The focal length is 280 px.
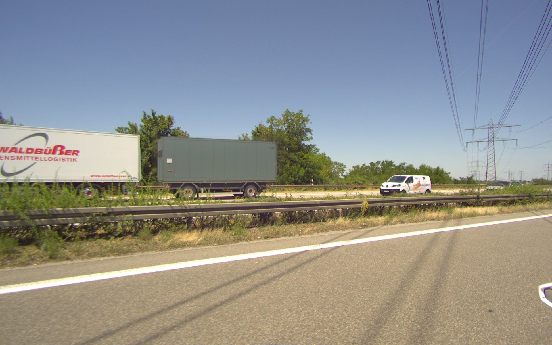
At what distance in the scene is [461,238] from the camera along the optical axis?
7.05 metres

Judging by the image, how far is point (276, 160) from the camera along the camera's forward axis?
2158cm

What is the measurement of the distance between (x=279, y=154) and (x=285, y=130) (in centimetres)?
1416

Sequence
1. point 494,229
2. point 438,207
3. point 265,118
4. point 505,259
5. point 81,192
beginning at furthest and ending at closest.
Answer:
point 265,118 → point 438,207 → point 494,229 → point 81,192 → point 505,259

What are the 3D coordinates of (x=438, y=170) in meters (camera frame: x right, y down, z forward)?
(27.61, -0.77, 48.71)

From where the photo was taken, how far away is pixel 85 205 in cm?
604

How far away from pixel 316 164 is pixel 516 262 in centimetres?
3200

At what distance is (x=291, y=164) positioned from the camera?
3425 centimetres

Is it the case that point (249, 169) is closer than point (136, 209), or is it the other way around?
point (136, 209)

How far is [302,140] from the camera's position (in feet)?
128

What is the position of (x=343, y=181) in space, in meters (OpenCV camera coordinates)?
(8.91, 0.91, 38.78)

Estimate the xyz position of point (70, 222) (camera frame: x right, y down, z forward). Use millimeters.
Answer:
(-4242, 928, 5771)

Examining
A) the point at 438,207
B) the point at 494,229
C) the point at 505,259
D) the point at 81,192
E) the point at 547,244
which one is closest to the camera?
the point at 505,259

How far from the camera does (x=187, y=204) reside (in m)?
6.97

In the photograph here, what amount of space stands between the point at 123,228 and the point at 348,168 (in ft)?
131

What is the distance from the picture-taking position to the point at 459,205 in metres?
13.7

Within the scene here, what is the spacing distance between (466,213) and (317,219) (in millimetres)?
7273

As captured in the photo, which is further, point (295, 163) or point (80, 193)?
point (295, 163)

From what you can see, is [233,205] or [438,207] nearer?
[233,205]

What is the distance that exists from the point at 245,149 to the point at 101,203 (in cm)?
1448

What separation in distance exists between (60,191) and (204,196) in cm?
306

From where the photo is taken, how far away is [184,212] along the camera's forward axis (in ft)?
22.6

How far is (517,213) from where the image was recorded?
12373 mm
